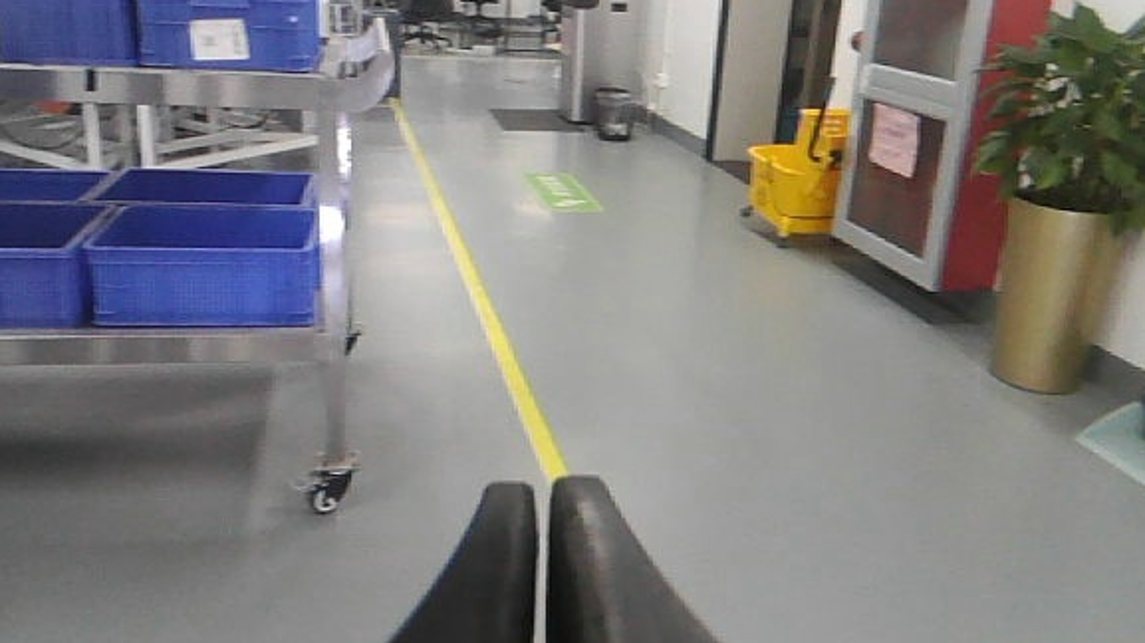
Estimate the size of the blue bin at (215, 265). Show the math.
Real size ≈ 40.1 cm
Opposite edges: (90, 265), (316, 265)
Size in pixels = 316 - 90 = 226 px
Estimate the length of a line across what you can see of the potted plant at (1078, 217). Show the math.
Real size ≈ 98.0 cm
Opposite edges: (1056, 391), (1103, 23)
Size in pixels = sqrt((1103 - 1056)^2 + (391 - 23)^2) = 371 px
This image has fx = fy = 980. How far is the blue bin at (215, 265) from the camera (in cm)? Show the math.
Depth = focal length * real size / size in pixels = 980 * 40.1 / 226 = 173.9 cm
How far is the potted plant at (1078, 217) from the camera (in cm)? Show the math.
Depth = focal length * real size / size in pixels = 980 * 98.0 / 371 = 258.9 cm
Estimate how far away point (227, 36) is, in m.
1.751
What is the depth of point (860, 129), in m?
3.572
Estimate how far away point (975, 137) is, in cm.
303.4
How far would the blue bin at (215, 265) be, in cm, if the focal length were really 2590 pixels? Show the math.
Depth = focal length * real size / size in pixels = 2590 * 40.1 / 226 = 459.6 cm
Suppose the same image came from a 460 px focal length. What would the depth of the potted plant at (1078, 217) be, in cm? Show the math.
Depth = focal length * real size / size in pixels = 460 * 98.0 / 371 = 121.5 cm
